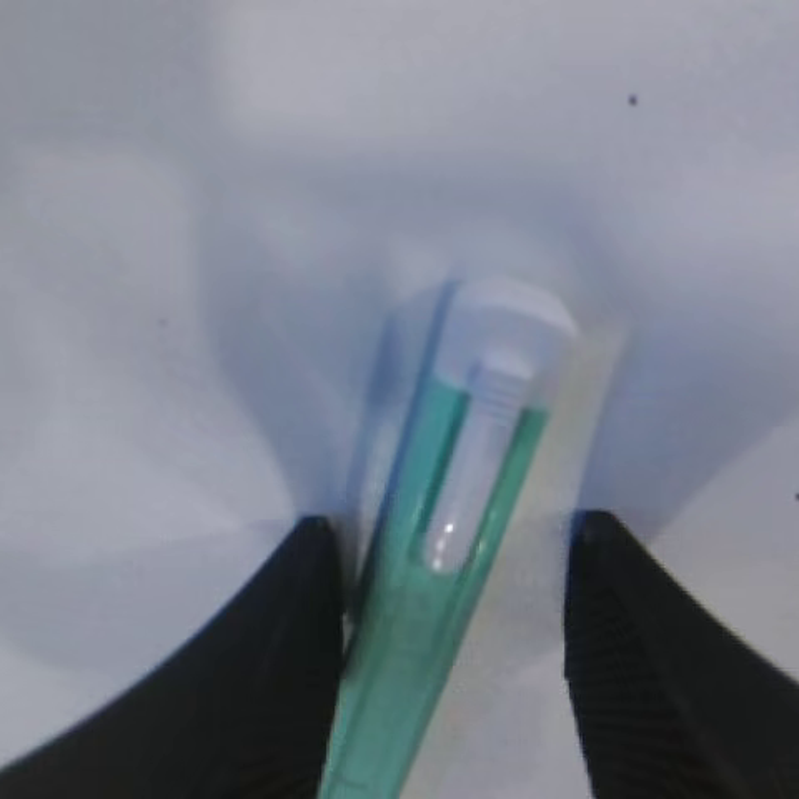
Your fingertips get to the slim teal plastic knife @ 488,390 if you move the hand 4 mm right, 32 mm up and 15 mm back.
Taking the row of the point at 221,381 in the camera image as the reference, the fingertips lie below it.
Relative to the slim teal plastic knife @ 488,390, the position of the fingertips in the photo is lower.
